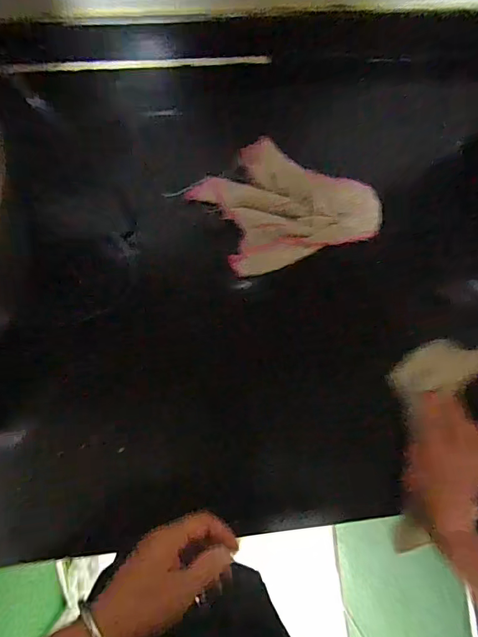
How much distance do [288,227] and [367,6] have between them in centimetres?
27.8

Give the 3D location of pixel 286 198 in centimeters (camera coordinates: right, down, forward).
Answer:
(5.6, -14.2, 51.0)

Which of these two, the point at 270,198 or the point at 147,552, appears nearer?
the point at 147,552

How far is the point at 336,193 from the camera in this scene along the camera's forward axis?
0.520m

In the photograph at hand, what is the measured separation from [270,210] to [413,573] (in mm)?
603

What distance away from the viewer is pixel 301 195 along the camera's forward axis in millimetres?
507

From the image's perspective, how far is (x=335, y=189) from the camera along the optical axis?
520mm

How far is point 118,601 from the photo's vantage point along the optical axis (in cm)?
30.5

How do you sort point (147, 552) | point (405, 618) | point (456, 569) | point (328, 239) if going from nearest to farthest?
1. point (147, 552)
2. point (456, 569)
3. point (328, 239)
4. point (405, 618)

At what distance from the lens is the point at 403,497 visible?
1.514 ft

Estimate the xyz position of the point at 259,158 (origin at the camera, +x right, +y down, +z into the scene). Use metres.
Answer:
(0.024, -0.190, 0.511)

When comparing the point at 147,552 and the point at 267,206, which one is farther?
the point at 267,206

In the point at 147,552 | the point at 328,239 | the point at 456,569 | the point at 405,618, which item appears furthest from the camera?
the point at 405,618

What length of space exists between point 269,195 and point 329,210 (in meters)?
0.074

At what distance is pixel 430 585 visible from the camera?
2.132ft

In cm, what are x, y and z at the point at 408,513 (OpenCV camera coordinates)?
(17.9, 20.6, 45.5)

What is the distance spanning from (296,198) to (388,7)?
0.799 ft

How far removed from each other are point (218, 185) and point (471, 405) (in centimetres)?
37.6

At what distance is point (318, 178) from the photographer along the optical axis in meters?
0.523

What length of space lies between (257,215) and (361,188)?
134 mm

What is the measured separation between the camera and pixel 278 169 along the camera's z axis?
511 mm

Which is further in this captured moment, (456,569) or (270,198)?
(270,198)

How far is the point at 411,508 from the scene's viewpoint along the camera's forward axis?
0.453 m
